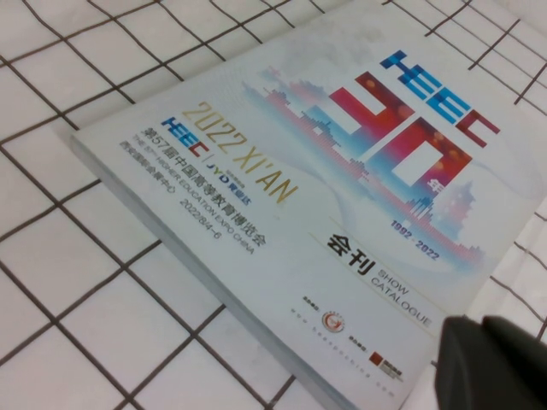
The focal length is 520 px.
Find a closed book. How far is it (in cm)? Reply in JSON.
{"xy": [299, 179], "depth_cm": 31.0}
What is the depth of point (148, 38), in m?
0.351
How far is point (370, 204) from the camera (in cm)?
31.6
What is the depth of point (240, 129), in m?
0.317
